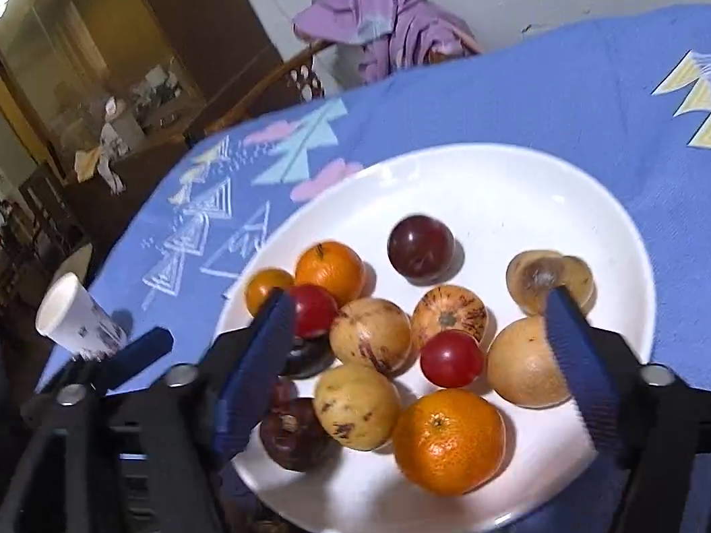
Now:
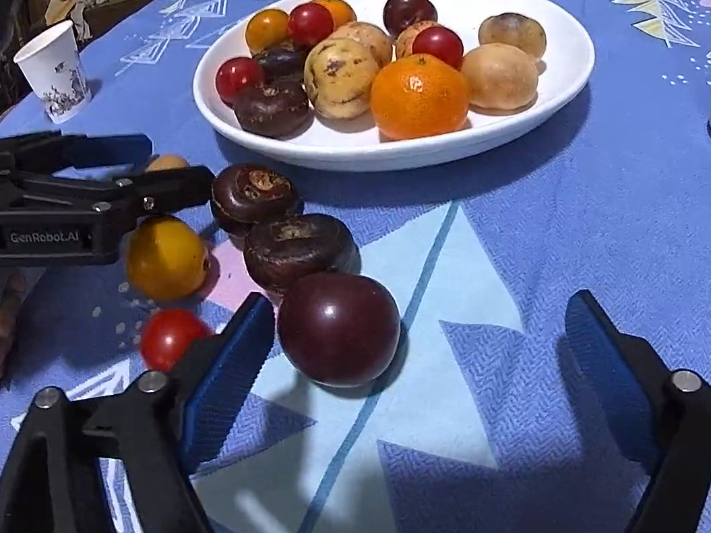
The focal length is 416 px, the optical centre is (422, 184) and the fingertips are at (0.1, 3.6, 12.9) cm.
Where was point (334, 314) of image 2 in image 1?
out of view
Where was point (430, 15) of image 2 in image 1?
[443, 254]
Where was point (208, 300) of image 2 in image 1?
out of view
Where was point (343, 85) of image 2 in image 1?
[359, 443]
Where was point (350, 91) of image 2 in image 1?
[368, 444]
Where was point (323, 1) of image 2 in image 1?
[319, 263]
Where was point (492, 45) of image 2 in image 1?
[524, 322]
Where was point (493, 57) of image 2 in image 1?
[527, 354]
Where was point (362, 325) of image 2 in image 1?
out of view
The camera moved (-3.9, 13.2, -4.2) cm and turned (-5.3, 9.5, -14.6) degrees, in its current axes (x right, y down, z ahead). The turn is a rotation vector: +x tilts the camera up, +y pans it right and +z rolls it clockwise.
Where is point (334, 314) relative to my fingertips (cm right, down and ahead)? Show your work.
In image 1: out of view, so can't triangulate
Estimated depth ≈ 11.6 cm
Right of the camera ≈ -2.6 cm
Down from the camera ≈ 3.8 cm
Offset = (right, down, depth) - fingertips = (-2.6, 3.8, 11.6) - (0.1, 3.6, 12.9) = (-2.7, 0.2, -1.3) cm
Between the fingers? maybe
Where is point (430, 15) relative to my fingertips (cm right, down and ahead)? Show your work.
In image 1: (443, 254)
Lens distortion: small
With the camera's turn undone = (443, 254) rotated by (5.3, -9.5, 14.6) degrees = (361, 210)
Disparity in y = 210 - 15 = 195 px
Pixels from centre = 210 - 184 = 26 px
Depth = (focal length × move down - pixels from centre × move ahead) / disparity = (416 × 13.2 - 26 × (-4.2)) / 195 = (5491.2 - (-109.2)) / 195 = 5600.4 / 195 = 28.7 cm
Right of the camera ≈ 0.6 cm
Down from the camera ≈ -12.4 cm
Offset = (right, down, depth) - fingertips = (0.6, -12.4, 28.7) - (0.1, 3.6, 12.9) = (0.5, -16.0, 15.8) cm
Between the fingers? no
